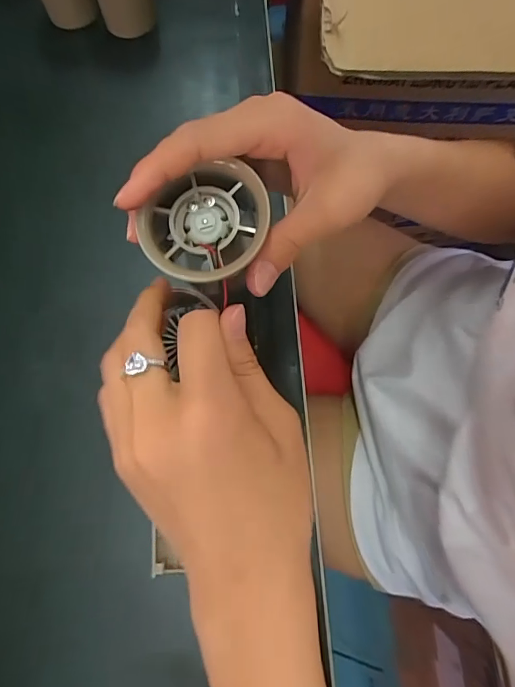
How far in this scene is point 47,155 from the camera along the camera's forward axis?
0.36 m

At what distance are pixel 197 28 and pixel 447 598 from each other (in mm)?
550

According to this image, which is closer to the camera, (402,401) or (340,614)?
(402,401)

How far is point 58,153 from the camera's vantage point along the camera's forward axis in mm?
357

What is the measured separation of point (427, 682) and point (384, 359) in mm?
703

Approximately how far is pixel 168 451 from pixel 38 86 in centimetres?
36.2

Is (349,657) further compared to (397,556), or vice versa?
(349,657)

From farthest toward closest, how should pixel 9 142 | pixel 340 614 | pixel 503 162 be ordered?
1. pixel 340 614
2. pixel 9 142
3. pixel 503 162

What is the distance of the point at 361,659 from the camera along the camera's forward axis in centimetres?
95.0

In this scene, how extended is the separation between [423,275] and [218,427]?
0.39 m

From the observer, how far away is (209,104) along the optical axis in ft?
1.18

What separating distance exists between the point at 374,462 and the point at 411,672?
24.51 inches

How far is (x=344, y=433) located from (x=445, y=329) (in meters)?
0.16

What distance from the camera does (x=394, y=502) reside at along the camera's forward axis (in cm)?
41.2

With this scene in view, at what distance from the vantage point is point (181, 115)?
36.1cm

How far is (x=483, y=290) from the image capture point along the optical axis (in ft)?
1.29

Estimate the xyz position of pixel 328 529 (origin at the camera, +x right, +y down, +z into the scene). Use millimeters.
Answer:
(66, 174, 464)

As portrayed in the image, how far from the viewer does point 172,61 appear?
1.179 ft

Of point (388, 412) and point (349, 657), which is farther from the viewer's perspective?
point (349, 657)

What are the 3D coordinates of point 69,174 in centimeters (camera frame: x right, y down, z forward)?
(-17.3, -15.6, 36.7)

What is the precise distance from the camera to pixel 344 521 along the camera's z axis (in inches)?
18.29

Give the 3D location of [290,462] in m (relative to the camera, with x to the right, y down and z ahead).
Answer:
(0.011, 0.041, 0.169)

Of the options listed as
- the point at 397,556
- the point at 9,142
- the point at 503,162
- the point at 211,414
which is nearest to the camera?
the point at 211,414
